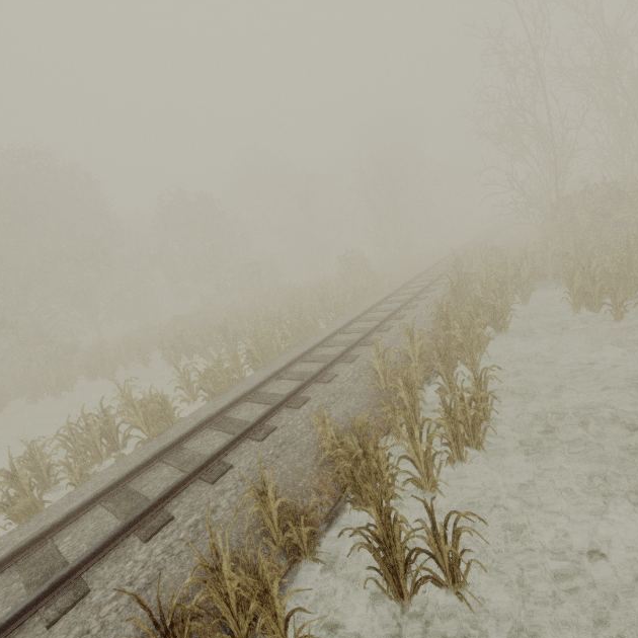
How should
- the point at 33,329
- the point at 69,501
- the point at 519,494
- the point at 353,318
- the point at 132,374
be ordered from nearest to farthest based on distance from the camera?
the point at 519,494
the point at 69,501
the point at 353,318
the point at 132,374
the point at 33,329

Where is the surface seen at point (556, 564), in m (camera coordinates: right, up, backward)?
(2.95, -3.05, -4.02)

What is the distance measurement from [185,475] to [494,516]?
5126 mm

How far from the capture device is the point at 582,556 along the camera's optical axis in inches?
158

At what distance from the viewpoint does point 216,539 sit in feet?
15.6

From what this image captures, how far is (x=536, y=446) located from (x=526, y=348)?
4108mm

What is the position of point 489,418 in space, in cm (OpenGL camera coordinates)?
(344, -201, -653)

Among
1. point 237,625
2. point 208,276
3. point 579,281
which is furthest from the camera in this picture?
point 208,276

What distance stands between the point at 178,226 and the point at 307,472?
96.9 feet

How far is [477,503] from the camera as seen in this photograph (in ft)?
16.7

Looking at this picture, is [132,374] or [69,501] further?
[132,374]

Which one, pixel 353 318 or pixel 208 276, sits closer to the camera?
pixel 353 318

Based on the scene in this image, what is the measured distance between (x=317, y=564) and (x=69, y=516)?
4.53 metres

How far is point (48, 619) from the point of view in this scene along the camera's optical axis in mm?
4006

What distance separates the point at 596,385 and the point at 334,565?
6.45 metres

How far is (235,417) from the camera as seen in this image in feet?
26.4

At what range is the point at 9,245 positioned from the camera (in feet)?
67.6

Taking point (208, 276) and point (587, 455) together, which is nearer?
point (587, 455)

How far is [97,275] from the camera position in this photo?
26.3 metres

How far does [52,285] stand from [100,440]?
54.8 ft

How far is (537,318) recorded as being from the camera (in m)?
10.8
